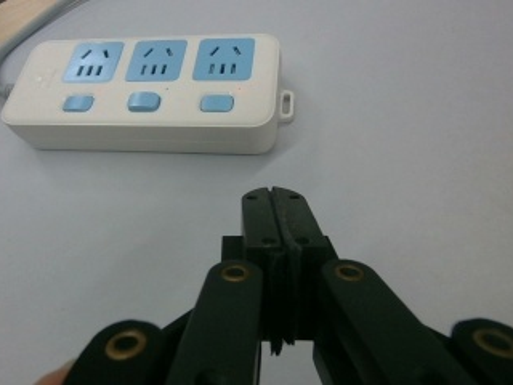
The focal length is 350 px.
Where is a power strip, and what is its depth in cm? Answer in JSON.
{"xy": [178, 93], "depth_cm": 19.6}
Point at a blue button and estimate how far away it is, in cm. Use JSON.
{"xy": [143, 100], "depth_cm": 19.4}
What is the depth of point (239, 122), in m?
0.18
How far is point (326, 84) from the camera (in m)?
0.23
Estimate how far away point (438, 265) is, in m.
0.17
